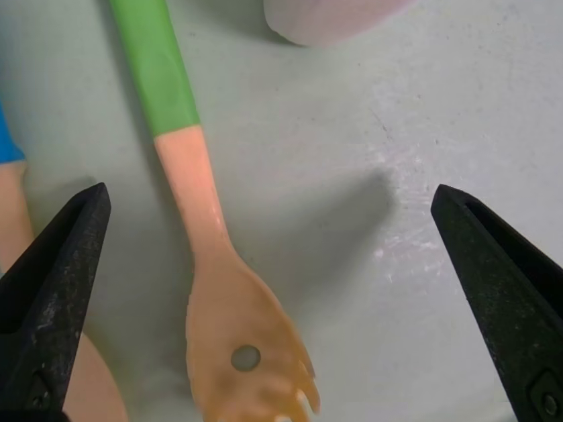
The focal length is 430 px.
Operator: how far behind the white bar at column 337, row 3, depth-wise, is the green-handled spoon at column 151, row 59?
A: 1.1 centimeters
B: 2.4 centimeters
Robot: B
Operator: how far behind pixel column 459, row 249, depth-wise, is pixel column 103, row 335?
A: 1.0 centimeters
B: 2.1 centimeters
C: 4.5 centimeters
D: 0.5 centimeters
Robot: B
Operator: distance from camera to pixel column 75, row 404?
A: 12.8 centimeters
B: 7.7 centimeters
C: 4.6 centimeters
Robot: A
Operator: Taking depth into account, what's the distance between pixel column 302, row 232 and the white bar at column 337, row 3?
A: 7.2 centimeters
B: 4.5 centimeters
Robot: A
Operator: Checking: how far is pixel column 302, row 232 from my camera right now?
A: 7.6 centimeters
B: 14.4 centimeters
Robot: B
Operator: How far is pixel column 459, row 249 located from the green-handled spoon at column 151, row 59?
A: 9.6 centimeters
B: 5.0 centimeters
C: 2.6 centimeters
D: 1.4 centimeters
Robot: A
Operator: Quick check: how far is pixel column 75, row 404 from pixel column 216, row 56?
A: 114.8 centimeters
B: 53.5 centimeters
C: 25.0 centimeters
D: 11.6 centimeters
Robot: D
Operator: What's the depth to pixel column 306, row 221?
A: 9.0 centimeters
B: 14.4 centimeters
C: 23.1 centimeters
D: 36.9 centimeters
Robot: B
